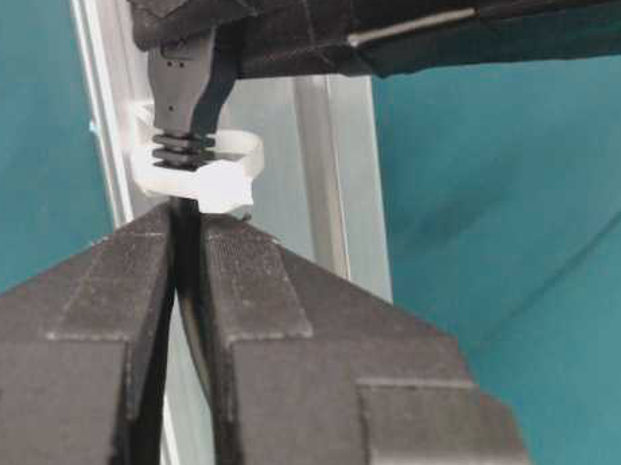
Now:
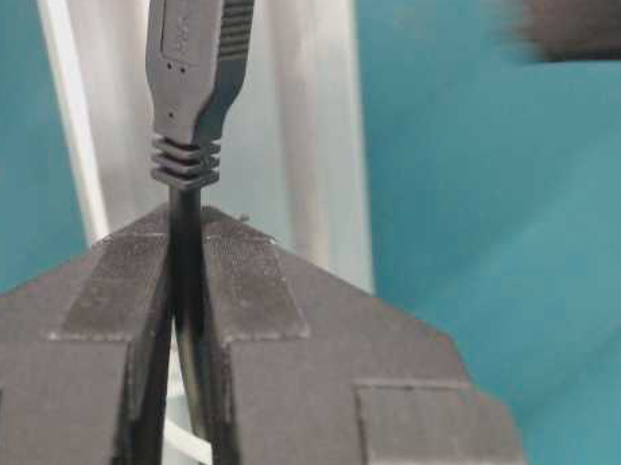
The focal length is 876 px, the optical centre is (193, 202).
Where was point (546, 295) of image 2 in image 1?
[564, 159]
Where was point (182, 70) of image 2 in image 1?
moved
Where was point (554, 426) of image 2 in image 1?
[581, 310]
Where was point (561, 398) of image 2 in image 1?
[586, 277]
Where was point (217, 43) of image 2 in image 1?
moved
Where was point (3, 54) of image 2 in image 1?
out of view
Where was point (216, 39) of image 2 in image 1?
moved
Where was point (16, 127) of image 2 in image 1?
out of view
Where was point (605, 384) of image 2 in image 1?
out of view
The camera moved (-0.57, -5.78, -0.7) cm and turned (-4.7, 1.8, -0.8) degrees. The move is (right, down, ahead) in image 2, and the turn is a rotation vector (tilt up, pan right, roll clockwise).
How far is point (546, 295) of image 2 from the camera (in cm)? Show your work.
Match in image 1: (564, 159)
Lens distortion: small
Without the rotation = (564, 159) rotated by (4.7, -1.8, 0.8) degrees = (536, 93)
Shift in y = 93 − 295 = -202 px
Pixels from centre = 93 − 202 = -109 px
Depth = (focal length × move down − pixels from centre × move ahead) / shift = (876 × (-5.78) − (-109) × (-0.7)) / (-202) = (-5063.28 − 76.3) / (-202) = -5139.58 / (-202) = 25.4 cm
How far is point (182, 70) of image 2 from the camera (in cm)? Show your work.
Match in image 1: it moved, so can't triangulate
Estimated depth ≈ 14.0 cm
